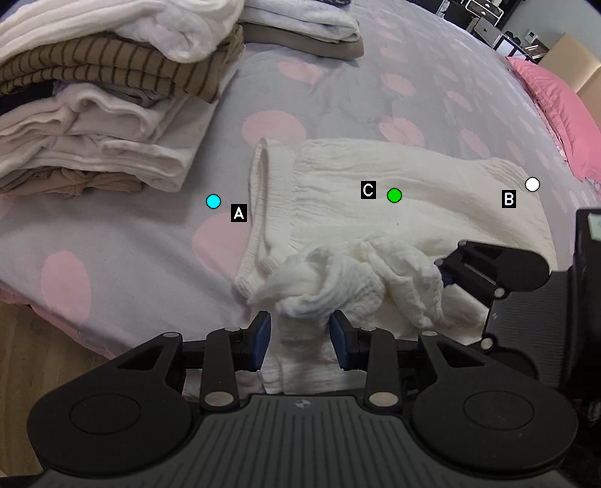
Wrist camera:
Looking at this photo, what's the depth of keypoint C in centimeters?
25.6 cm

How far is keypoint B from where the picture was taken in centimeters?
31.8 cm

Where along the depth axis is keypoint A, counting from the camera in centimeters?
24.9 cm

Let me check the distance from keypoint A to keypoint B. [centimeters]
45.0 cm

